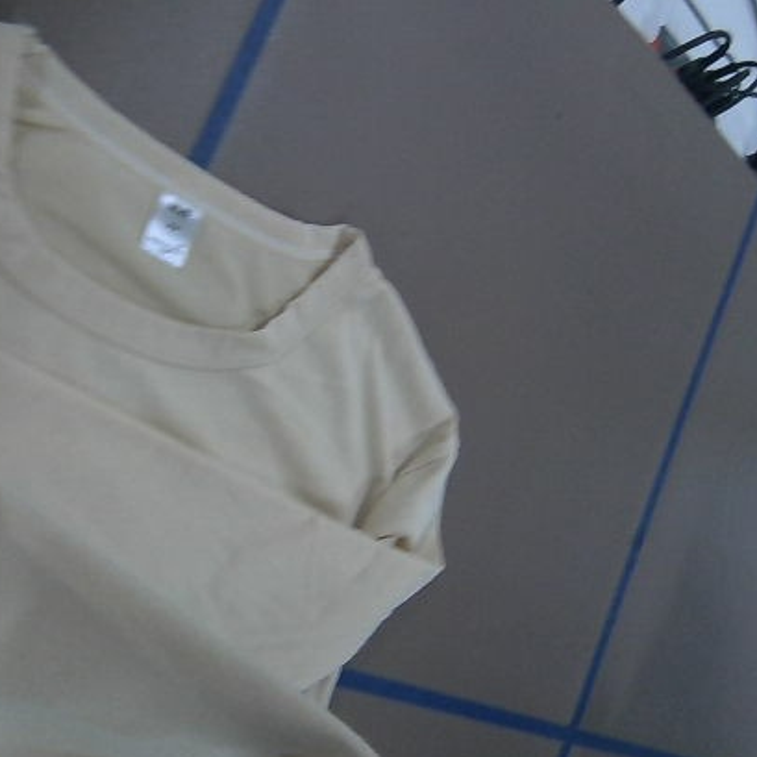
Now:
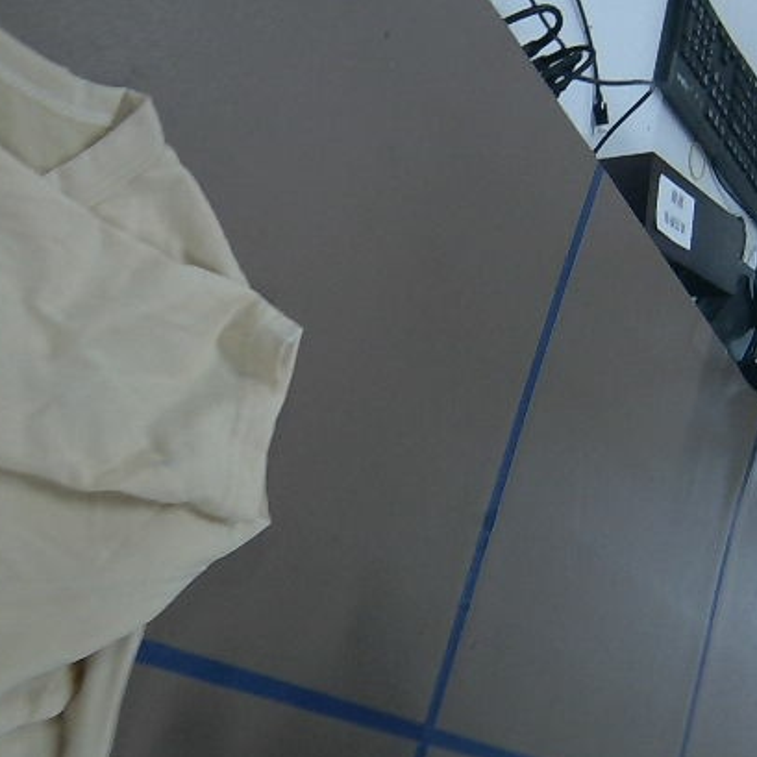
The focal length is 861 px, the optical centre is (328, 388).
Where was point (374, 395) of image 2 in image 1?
[538, 442]
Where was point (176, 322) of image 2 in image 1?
[375, 409]
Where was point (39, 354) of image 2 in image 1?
[275, 450]
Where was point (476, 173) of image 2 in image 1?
[633, 228]
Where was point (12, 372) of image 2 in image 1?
[256, 467]
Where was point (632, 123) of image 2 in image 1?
out of view
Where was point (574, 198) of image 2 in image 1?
[731, 230]
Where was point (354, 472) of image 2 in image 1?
[521, 510]
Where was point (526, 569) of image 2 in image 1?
[678, 576]
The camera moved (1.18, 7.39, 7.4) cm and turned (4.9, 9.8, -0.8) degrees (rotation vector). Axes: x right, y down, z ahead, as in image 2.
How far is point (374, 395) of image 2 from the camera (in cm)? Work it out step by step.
Same point in image 1: (538, 442)
Lens distortion: small
Corrected for the turn = (538, 442) rotated by (-4.9, -9.8, 0.8) degrees = (387, 516)
Parallax in y = 516 - 395 = 121 px
Pixels from centre = 516 - 388 = 128 px
Depth = (focal length * move down - pixels from centre * move ahead) / parallax = (861 * 7.39 - 128 * 7.4) / 121 = (6362.79 - 947.2) / 121 = 5415.59 / 121 = 44.8 cm
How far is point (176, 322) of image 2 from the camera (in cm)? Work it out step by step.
Same point in image 1: (375, 409)
Lens distortion: small
Corrected for the turn = (375, 409) rotated by (-4.9, -9.8, 0.8) degrees = (226, 483)
Parallax in y = 483 - 322 = 161 px
Pixels from centre = 483 - 388 = 95 px
Depth = (focal length * move down - pixels from centre * move ahead) / parallax = (861 * 7.39 - 95 * 7.4) / 161 = (6362.79 - 703) / 161 = 5659.79 / 161 = 35.2 cm
